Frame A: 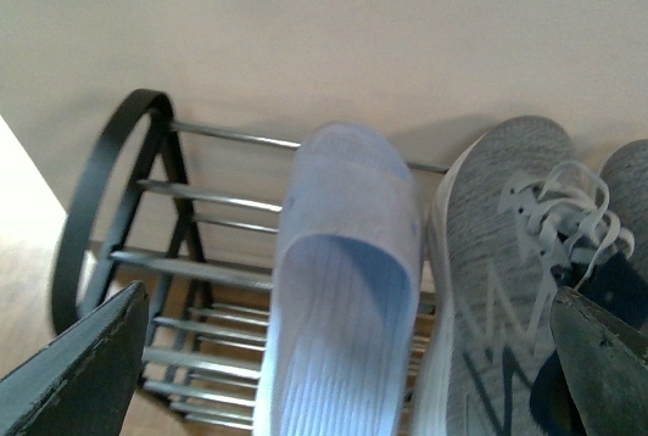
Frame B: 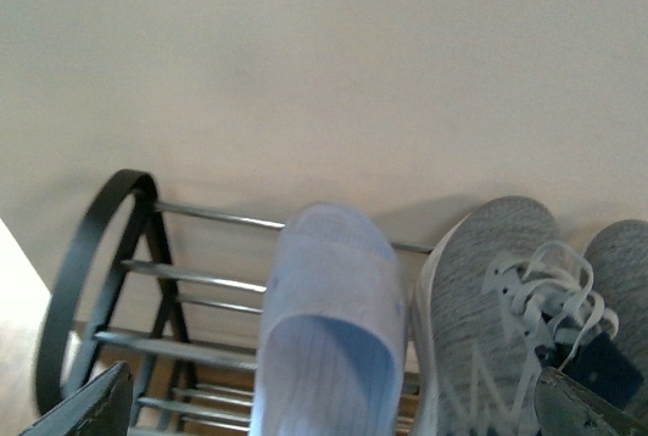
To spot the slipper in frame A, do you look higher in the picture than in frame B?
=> Yes.
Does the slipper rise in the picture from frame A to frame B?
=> No.
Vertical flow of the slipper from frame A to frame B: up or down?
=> Down.
